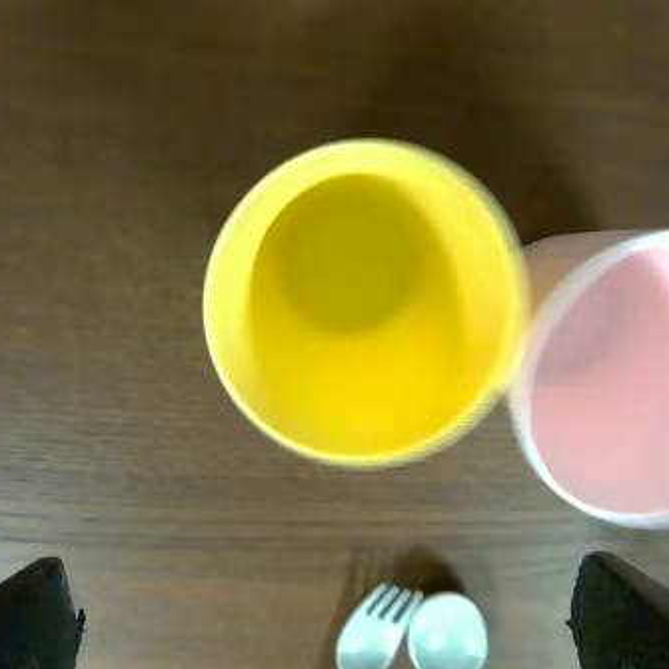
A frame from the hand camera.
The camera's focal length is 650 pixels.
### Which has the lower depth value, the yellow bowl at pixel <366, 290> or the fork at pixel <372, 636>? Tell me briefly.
The yellow bowl, I think.

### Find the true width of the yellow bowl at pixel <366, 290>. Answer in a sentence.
I'd estimate 7.7 centimetres.

